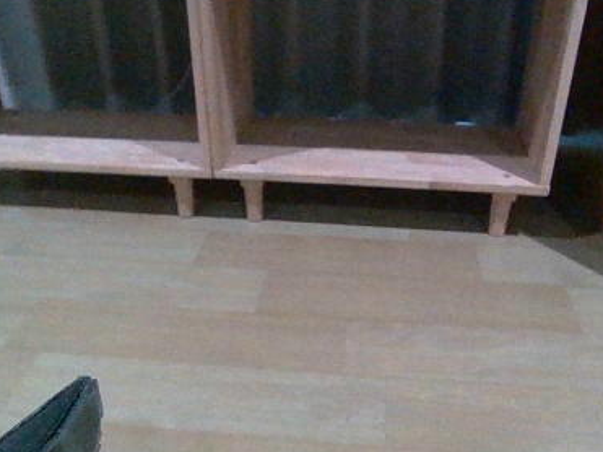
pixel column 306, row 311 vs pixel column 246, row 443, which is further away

pixel column 306, row 311

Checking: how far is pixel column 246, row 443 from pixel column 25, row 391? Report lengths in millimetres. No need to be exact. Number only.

305

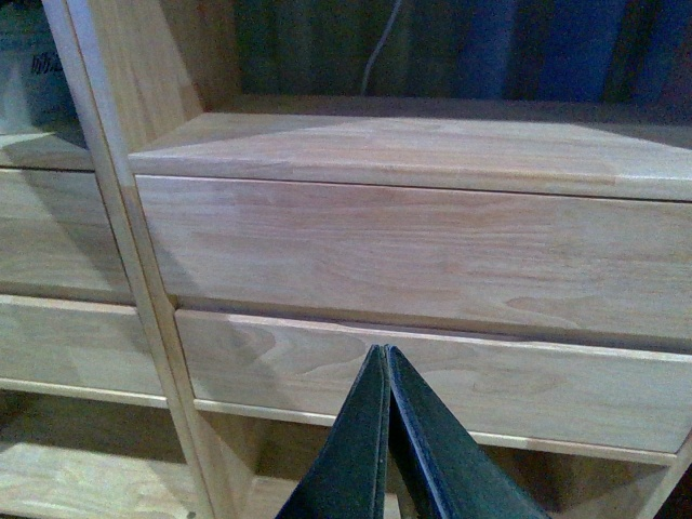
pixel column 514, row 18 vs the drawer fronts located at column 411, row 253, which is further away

pixel column 514, row 18

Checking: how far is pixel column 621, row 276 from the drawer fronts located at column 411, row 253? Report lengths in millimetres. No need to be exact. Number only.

179

